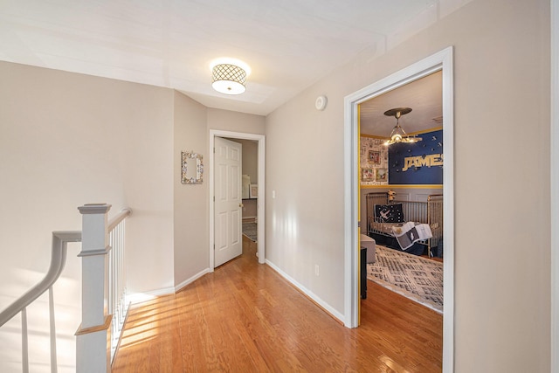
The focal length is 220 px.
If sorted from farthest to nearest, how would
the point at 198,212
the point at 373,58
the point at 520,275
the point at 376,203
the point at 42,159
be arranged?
the point at 376,203 > the point at 198,212 > the point at 42,159 > the point at 373,58 > the point at 520,275

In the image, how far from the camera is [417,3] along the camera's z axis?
1.42 metres

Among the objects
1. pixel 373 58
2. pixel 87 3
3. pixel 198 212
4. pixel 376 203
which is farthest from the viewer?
pixel 376 203

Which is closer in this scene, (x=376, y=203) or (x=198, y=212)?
(x=198, y=212)

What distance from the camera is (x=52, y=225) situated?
2.31 metres

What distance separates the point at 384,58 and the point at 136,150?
8.93ft

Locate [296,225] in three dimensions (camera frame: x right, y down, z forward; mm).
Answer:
(224, 517, 2906)

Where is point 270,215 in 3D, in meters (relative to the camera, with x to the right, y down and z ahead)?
(-0.15, 0.47, 3.63)

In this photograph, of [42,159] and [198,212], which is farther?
[198,212]

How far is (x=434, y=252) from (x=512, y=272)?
3646mm

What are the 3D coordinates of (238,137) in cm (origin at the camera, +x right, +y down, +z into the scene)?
(-67, -80, 363)

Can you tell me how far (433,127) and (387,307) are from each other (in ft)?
13.4

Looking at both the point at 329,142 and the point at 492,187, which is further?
the point at 329,142

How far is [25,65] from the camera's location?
2.22 meters

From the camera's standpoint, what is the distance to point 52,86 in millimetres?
2318

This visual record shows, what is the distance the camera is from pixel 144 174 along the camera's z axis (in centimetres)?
263

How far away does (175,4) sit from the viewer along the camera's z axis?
1.46 meters

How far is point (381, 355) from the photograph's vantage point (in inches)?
67.4

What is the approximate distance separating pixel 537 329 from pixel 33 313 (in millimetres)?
3972

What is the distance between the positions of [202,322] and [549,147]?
107 inches

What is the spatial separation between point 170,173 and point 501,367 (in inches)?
124

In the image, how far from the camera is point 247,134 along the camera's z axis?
363 centimetres

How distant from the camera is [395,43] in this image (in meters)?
1.68
